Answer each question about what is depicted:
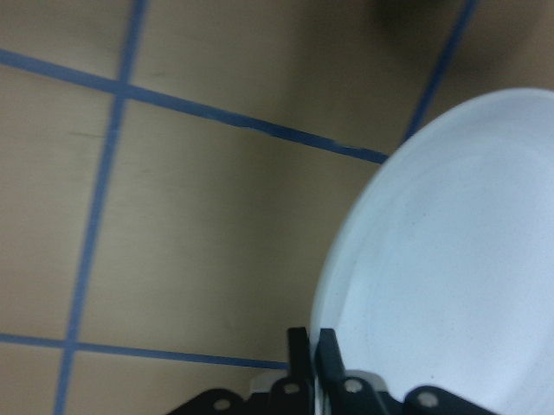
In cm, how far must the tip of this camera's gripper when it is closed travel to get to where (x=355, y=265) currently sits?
5.8

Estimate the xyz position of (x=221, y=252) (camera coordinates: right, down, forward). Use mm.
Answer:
(-53, 39, 364)

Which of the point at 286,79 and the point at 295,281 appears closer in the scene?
the point at 286,79

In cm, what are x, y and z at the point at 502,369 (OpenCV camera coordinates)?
(12.8, 9.2, 22.9)

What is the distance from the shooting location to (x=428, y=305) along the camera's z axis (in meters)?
0.21

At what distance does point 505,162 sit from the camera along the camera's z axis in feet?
0.68

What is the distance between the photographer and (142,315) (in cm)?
37.4

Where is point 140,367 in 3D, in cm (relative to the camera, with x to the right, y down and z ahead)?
(-13.7, 15.6, 39.6)

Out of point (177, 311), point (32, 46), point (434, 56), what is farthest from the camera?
point (177, 311)

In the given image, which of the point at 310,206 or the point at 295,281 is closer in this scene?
the point at 310,206

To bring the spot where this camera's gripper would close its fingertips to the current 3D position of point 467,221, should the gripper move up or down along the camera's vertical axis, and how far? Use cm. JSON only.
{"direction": "up", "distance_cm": 5.1}

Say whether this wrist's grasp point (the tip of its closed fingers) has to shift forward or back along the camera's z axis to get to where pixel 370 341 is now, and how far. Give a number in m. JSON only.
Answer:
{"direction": "forward", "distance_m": 0.049}

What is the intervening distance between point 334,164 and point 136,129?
0.17 metres

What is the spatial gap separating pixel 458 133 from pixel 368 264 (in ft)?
0.26

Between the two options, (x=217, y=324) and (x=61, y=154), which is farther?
(x=217, y=324)

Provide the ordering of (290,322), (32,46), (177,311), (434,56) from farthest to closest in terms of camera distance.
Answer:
(290,322) > (177,311) > (434,56) > (32,46)

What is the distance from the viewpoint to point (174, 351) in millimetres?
396

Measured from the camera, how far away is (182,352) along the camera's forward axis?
398 millimetres

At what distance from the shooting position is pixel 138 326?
378 mm

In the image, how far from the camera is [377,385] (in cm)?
12.2

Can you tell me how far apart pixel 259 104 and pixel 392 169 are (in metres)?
0.16

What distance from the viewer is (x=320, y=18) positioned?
0.995 ft

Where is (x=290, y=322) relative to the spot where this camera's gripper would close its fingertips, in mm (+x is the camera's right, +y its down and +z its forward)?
(-1, 59, 249)

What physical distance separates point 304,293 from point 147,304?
149 millimetres

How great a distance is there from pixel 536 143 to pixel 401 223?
83 millimetres

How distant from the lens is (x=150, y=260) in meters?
0.35

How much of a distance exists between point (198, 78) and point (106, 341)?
10.11 inches
